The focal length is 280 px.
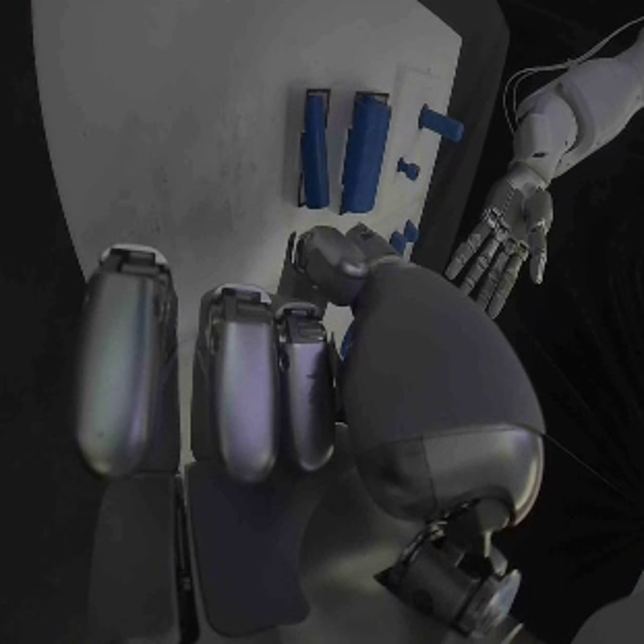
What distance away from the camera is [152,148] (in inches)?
3.96

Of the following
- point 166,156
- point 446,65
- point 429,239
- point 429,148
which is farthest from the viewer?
point 429,239

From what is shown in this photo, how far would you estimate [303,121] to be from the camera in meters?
0.155

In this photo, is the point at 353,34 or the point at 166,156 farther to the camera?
the point at 353,34

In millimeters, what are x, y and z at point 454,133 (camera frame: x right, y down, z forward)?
(137, -150, 236)

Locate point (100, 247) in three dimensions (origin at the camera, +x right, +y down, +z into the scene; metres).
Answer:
(-0.103, -0.023, 0.103)

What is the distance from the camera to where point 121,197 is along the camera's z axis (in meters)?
0.100

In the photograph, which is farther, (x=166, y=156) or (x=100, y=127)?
(x=166, y=156)

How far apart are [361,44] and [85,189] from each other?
18.9 centimetres

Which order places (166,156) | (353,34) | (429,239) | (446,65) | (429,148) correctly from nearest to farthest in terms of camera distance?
(166,156) → (353,34) → (446,65) → (429,148) → (429,239)

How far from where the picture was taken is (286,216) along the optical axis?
0.626ft

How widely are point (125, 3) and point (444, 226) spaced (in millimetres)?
650

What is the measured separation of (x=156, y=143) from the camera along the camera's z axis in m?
0.101

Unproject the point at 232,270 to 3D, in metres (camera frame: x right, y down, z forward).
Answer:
(-0.059, -0.026, 0.177)

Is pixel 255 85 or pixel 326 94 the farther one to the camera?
pixel 326 94

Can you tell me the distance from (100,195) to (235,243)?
86mm

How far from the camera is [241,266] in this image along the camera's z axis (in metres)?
0.181

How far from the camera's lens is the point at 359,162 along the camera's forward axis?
182 millimetres

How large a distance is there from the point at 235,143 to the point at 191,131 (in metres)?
0.027

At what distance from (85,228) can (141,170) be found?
0.109ft

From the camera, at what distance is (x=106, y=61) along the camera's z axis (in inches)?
2.65

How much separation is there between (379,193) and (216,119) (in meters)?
0.194

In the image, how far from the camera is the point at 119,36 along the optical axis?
6.6 cm
